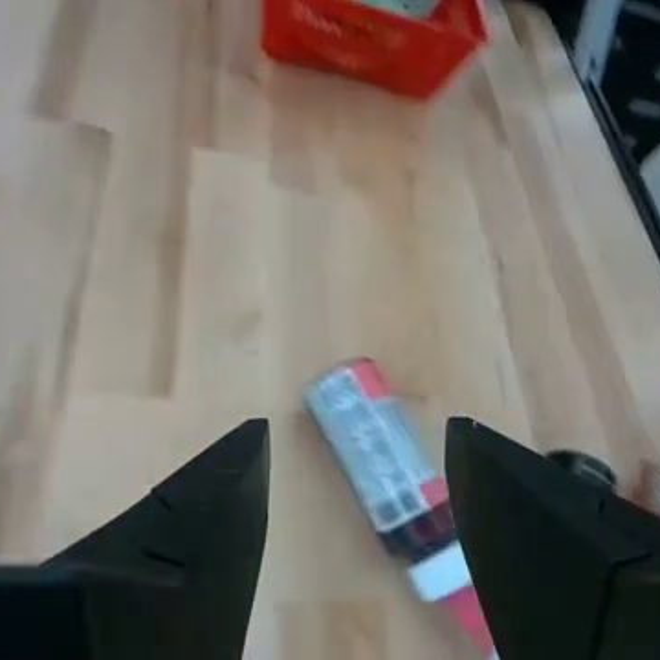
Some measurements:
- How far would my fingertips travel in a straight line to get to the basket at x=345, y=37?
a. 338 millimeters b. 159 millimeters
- a.
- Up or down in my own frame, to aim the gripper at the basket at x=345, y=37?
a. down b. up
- b.
